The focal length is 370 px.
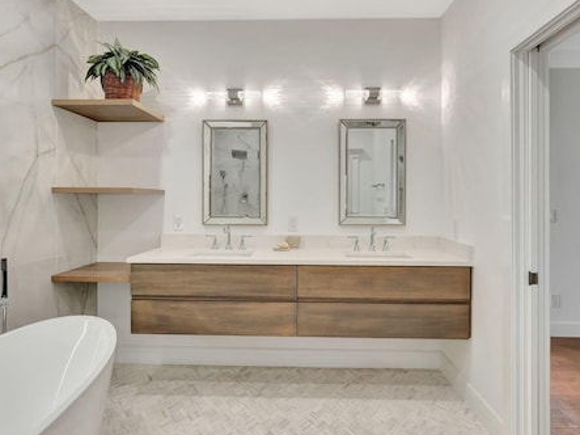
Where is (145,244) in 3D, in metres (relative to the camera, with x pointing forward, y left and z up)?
(2.85, 1.10, -0.20)

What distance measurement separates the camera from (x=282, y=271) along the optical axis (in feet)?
7.54

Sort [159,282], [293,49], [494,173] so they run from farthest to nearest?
[293,49] > [159,282] > [494,173]

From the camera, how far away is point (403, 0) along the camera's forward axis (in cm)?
244

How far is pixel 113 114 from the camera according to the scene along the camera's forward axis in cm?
261

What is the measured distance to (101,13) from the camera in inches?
105

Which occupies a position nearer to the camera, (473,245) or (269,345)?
(473,245)

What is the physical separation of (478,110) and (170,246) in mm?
2284

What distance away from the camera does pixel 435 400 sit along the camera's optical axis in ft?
7.66

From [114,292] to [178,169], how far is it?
41.9 inches

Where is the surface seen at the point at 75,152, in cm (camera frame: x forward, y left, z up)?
(261, 150, 46)

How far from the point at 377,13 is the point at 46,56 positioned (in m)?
2.23

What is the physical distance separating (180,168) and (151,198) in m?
0.32

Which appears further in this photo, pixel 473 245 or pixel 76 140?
pixel 76 140

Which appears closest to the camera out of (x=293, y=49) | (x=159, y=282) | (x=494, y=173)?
(x=494, y=173)

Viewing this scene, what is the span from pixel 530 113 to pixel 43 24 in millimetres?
2803

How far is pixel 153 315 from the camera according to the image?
2335 millimetres

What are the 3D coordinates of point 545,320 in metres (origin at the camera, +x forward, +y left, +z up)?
(1.71, -1.19, -0.48)

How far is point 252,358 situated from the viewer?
2.81m

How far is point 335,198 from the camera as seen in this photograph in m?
2.77

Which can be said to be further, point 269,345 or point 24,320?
point 269,345

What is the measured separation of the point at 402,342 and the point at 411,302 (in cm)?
65

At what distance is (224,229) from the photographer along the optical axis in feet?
9.21
